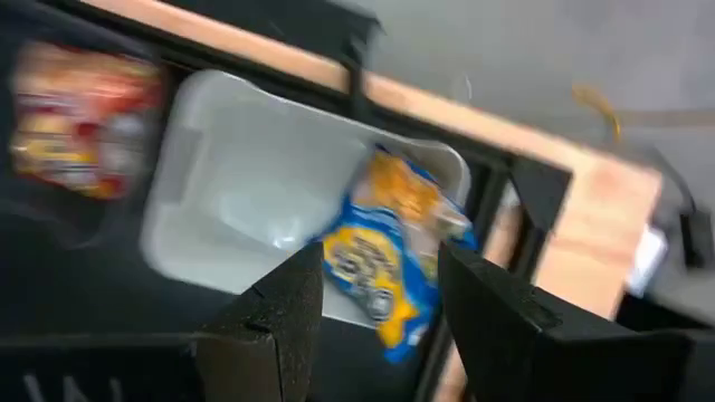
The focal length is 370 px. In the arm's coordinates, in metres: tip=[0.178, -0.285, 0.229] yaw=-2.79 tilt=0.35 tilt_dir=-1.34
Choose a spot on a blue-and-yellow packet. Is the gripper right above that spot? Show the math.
Blue-and-yellow packet: pixel (391, 223)
Going straight down, the gripper lands at: (360, 219)
Gap right in the image ≈ 0.023 m
Gap up in the image ≈ -0.003 m
Image right, in the arm's axes = (cos(yaw), sin(yaw)) = (cos(-2.79), sin(-2.79)) = (-0.939, -0.344)
Image up, in the arm's axes = (-sin(yaw), cos(yaw)) = (0.344, -0.939)
Move = gap right · image right + gap up · image up = 0.023 · (-0.939, -0.344) + (-0.003) · (0.344, -0.939) = (-0.023, -0.005) m
Goal = tip + move = (0.178, -0.285) + (-0.023, -0.005) = (0.155, -0.290) m
Distance to move = √((-0.023)² + (-0.005)²) = 0.024 m
Lined up (within 0.02 m)? 0.024 ≥ 0.02, so no
